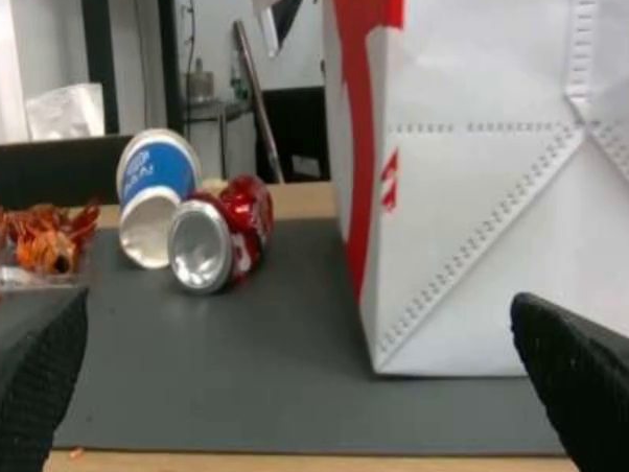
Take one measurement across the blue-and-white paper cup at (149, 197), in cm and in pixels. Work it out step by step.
True size ≈ 13.1 cm
Opposite edges: (127, 255), (174, 133)
Apparent size = sqrt((174 - 127)^2 + (255 - 133)^2) = 131 px
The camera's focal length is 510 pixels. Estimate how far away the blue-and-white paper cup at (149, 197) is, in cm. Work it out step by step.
Distance = focal length * true size / apparent size = 510 * 13.1 / 131 = 51.0 cm
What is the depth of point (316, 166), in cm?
267.7
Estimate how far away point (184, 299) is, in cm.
38.9
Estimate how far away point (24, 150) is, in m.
0.76
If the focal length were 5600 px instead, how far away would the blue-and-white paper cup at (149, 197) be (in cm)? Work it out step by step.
Distance = focal length * true size / apparent size = 5600 * 13.1 / 131 = 560.0 cm
